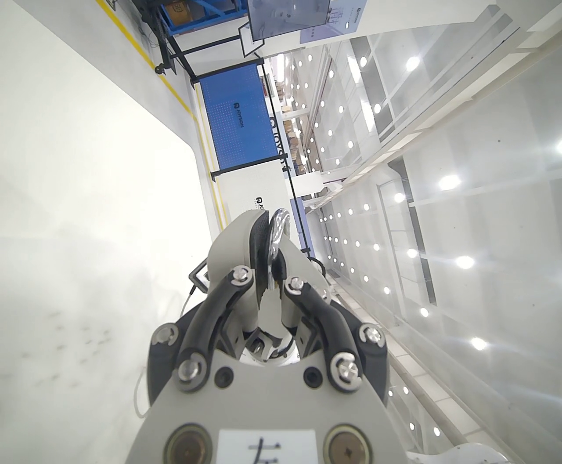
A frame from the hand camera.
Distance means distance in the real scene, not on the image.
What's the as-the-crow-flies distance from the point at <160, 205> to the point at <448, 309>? around 6.65 m
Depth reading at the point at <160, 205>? around 0.40 m
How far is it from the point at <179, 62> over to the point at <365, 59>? around 4.93 m
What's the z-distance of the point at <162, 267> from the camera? around 0.37 m
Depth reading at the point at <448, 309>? around 4.89 m
